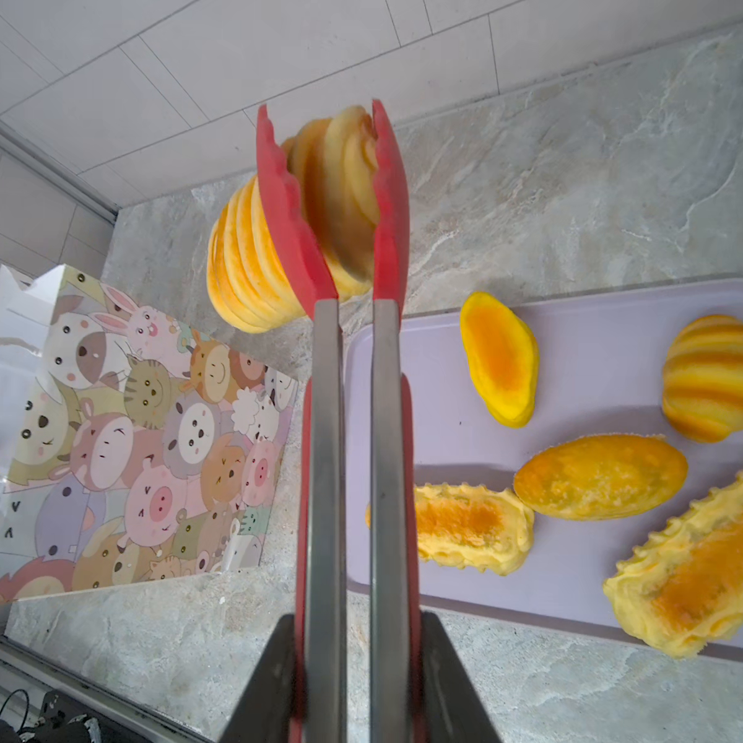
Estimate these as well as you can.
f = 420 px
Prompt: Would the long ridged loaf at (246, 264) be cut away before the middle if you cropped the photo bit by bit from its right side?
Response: no

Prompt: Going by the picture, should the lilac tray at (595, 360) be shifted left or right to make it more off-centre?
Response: right

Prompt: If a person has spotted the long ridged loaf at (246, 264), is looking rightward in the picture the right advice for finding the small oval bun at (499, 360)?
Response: yes

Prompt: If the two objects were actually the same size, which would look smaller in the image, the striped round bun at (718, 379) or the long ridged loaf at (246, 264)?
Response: the striped round bun

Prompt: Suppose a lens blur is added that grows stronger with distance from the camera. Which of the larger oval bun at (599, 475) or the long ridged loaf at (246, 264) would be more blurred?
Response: the larger oval bun

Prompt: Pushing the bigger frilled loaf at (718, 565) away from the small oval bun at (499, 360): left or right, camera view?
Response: right

